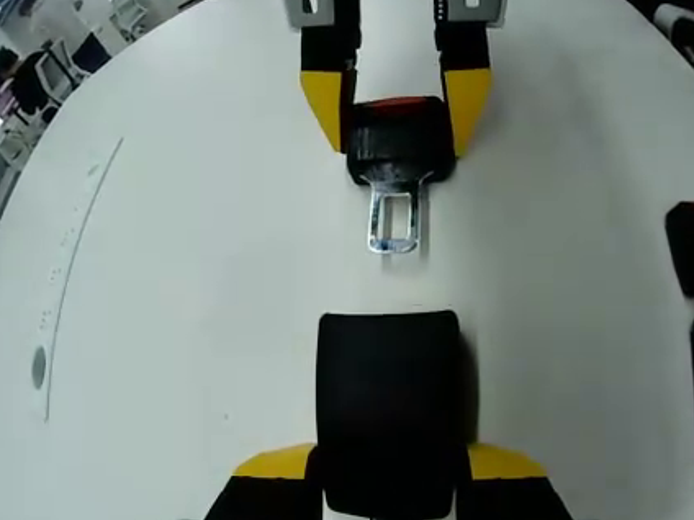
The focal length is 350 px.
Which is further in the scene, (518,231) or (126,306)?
(126,306)

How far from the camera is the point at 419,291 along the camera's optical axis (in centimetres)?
14.7

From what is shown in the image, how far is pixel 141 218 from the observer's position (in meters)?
0.229

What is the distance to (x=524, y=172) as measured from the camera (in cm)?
15.5

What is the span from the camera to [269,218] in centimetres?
18.8

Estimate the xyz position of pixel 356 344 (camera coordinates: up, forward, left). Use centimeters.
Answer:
(-2.8, 11.4, -0.3)

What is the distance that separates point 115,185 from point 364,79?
23.8 cm

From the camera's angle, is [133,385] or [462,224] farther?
[133,385]

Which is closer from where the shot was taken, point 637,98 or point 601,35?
point 637,98

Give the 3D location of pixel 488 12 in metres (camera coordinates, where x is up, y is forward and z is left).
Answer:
(0.106, 0.109, -0.055)

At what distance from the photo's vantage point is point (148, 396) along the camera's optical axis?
168mm

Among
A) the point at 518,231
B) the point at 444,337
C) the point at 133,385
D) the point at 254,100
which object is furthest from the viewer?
the point at 254,100

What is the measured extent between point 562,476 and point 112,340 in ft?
0.874

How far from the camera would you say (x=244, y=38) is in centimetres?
30.8

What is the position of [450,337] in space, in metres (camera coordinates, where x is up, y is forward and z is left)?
(-0.026, 0.109, -0.034)

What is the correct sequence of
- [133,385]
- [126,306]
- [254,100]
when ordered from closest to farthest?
[133,385], [126,306], [254,100]

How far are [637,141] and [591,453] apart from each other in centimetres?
17.5

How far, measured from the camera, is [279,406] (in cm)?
14.5

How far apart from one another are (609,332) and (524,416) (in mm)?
53

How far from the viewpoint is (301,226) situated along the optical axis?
0.588 ft

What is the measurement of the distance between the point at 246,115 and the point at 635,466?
31.5 cm

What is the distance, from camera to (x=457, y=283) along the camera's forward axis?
0.473 feet

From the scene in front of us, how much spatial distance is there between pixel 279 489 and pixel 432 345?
0.215ft
